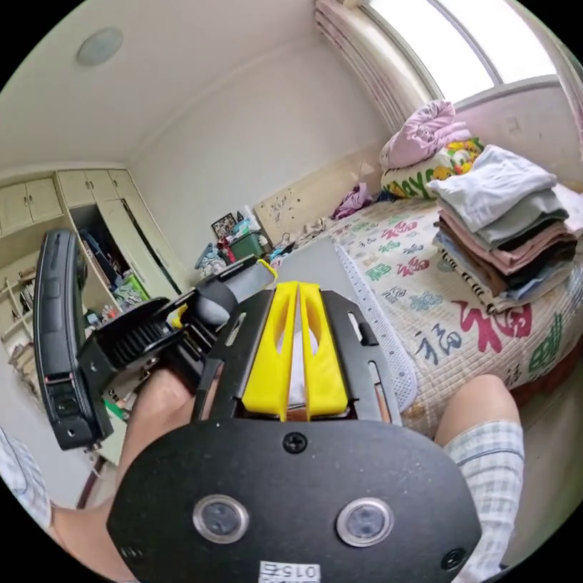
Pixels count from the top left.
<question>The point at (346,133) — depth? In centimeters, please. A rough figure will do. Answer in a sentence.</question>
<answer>Looking through the camera, the point at (346,133) is about 205 centimeters away.</answer>
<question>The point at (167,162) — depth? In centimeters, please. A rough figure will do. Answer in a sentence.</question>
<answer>Looking through the camera, the point at (167,162) is about 234 centimeters away.</answer>
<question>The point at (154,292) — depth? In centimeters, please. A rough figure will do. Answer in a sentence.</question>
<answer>Looking through the camera, the point at (154,292) is about 233 centimeters away.</answer>
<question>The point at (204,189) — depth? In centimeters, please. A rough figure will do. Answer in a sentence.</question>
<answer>Looking through the camera, the point at (204,189) is about 252 centimeters away.</answer>
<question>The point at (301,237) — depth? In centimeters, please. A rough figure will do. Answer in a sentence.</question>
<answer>Looking through the camera, the point at (301,237) is about 210 centimeters away.</answer>
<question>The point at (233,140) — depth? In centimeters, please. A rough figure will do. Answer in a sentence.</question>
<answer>Looking through the camera, the point at (233,140) is about 219 centimeters away.</answer>
